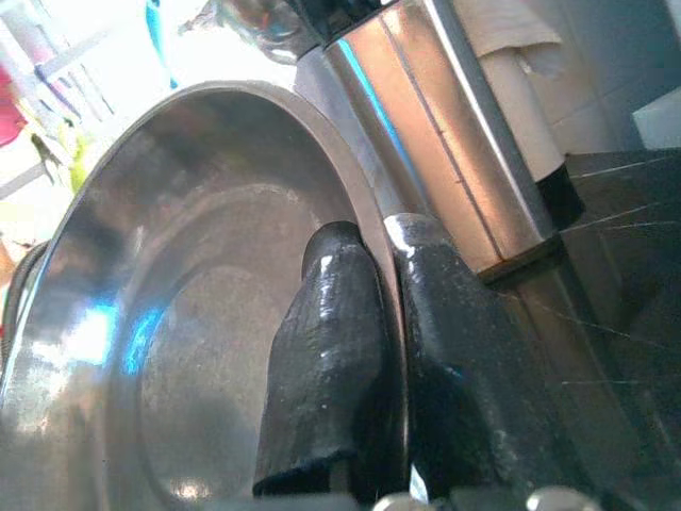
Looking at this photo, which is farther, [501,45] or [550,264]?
[501,45]

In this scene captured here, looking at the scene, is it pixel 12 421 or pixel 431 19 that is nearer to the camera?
pixel 12 421

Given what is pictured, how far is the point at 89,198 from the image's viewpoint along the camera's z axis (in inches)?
7.04

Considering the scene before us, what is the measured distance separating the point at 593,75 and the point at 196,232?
541 mm

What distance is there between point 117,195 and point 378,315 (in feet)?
0.522

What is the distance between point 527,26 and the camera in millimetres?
400

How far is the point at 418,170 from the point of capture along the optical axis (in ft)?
1.118

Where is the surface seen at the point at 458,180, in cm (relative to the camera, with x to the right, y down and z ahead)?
(9.2, -5.3, 33.1)

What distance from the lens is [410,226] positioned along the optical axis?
0.273ft

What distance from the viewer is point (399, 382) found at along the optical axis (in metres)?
0.064

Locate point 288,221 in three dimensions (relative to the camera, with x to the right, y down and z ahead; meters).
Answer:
(-0.017, -0.009, 0.144)

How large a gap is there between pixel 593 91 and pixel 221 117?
1.763ft

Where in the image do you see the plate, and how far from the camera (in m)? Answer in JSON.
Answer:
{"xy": [160, 318], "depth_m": 0.181}

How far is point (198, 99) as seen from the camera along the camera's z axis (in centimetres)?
14.3

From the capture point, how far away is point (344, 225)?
0.088 m

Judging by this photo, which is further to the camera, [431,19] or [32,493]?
[431,19]

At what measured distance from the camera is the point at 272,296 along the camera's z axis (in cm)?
14.2

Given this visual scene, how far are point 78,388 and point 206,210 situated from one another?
0.095m
